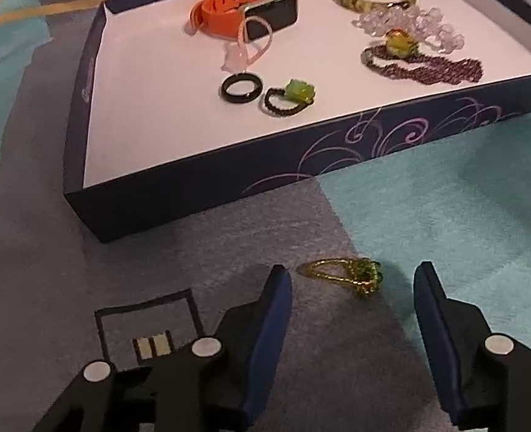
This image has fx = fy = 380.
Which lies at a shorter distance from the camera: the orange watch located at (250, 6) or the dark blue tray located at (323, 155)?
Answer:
the dark blue tray
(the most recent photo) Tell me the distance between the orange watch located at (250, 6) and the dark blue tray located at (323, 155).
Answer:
4.7 inches
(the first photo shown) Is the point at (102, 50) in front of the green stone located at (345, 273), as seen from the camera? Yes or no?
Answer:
no
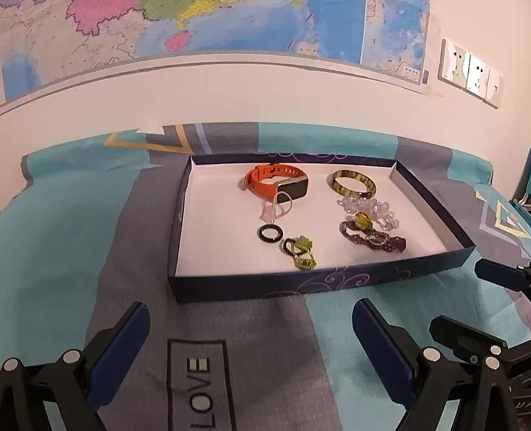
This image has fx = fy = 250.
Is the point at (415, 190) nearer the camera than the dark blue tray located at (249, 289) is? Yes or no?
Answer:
no
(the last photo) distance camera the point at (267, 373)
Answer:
5.3 inches
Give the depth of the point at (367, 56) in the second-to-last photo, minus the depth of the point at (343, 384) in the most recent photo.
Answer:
2.8 inches
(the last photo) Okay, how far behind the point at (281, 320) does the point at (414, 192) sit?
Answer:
5.4 inches
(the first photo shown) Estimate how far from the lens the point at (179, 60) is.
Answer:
8.6 inches
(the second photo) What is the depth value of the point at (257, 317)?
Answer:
6.6 inches
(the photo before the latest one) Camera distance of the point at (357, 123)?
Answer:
5.4 inches
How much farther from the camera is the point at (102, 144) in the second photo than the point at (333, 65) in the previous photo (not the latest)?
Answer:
4.8 inches
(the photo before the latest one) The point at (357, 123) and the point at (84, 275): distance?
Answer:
4.9 inches
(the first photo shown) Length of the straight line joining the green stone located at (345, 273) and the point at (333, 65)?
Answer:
5.0 inches
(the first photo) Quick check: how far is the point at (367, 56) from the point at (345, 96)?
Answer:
1.5 inches
